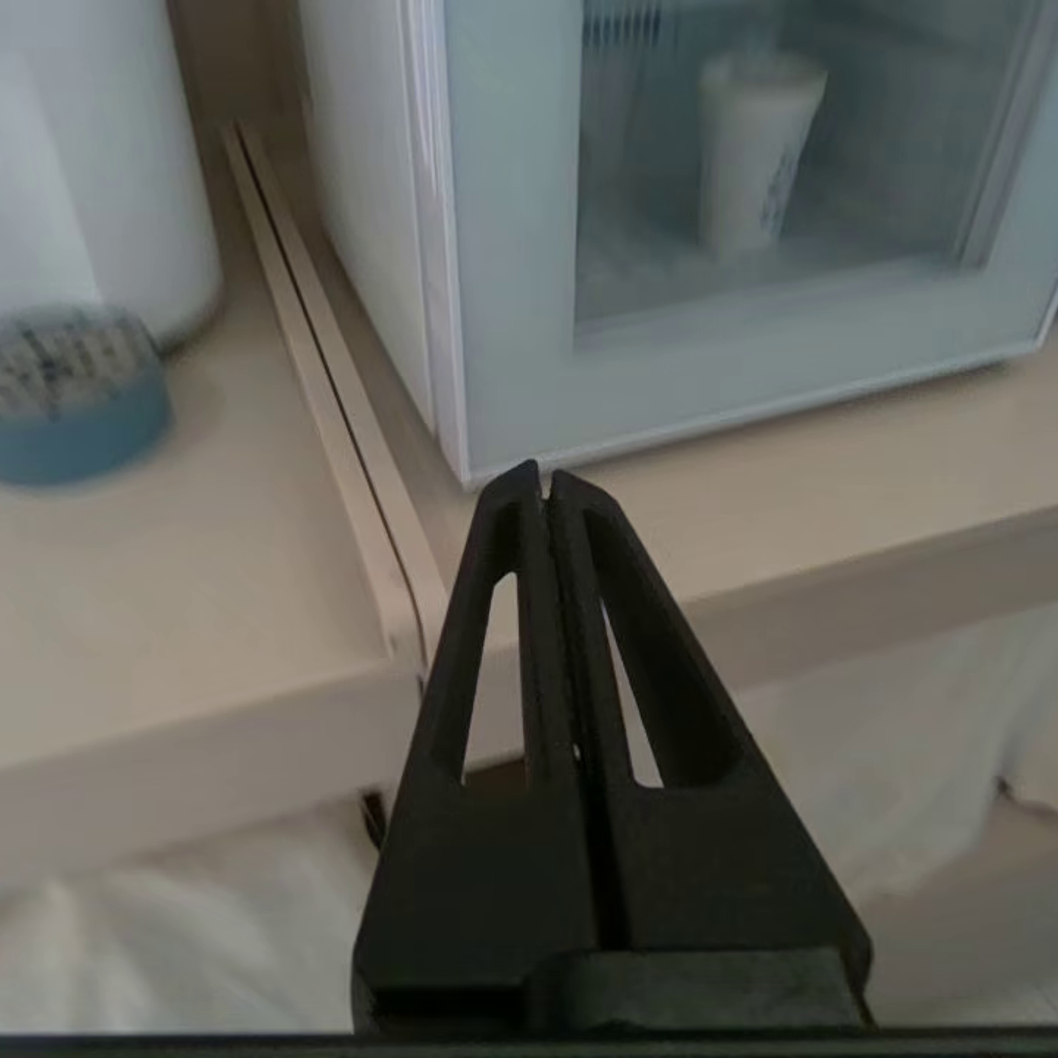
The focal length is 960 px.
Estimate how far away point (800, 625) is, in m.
0.51
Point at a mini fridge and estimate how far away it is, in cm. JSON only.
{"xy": [463, 219], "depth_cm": 41.6}
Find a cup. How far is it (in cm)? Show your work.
Position in the image: (753, 153)
Endpoints: (700, 136), (797, 168)
Apparent span = √((797 - 700)² + (168 - 136)²) = 102 px
Physical span ≈ 6.1 cm
Distance from the camera = focal length × physical span / apparent span = 960 × 6.1 / 102 = 57.4 cm
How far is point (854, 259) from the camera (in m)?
0.54
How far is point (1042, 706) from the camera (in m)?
0.85
